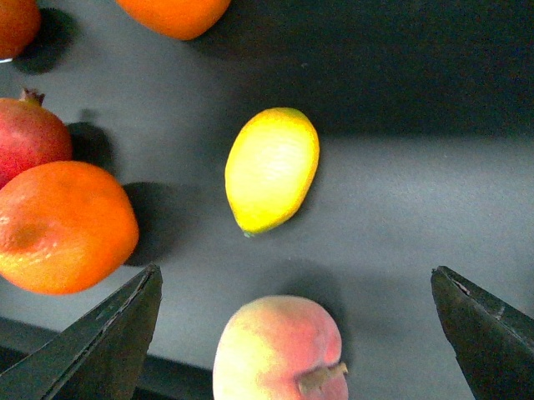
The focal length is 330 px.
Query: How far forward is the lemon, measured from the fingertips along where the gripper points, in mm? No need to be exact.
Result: 111 mm
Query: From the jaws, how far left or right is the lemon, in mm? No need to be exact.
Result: left 5 mm
